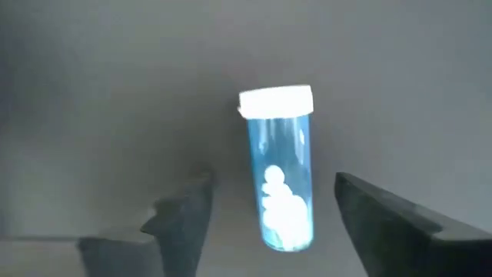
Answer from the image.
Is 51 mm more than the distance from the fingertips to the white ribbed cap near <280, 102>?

yes

